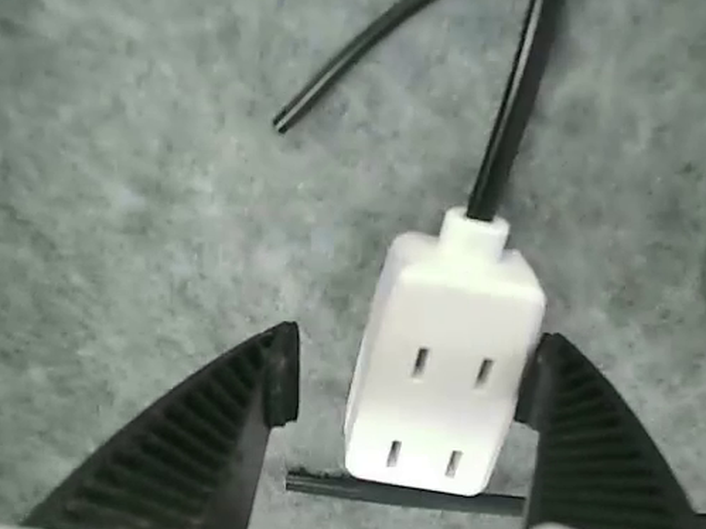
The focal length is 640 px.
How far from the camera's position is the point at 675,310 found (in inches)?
5.30

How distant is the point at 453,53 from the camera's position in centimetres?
11.2

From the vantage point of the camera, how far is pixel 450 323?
0.112m

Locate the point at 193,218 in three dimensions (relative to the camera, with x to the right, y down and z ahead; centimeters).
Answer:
(-3.2, -0.9, 12.6)

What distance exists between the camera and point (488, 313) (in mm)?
112

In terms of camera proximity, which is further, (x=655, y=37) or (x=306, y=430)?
(x=306, y=430)

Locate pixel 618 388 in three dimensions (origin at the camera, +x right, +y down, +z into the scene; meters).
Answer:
(0.059, 0.027, 0.144)

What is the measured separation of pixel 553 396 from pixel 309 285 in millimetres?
52

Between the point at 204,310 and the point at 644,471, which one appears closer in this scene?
the point at 644,471

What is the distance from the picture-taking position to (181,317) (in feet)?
0.446

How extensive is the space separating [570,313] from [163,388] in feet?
0.296

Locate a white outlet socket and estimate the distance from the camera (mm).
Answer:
(444, 376), 117 mm

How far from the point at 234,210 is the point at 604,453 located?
0.077 meters

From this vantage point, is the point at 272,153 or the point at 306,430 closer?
the point at 272,153

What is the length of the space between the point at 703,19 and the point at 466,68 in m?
0.041

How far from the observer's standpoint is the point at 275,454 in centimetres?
15.2

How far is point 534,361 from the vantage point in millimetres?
118

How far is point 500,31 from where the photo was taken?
0.362ft
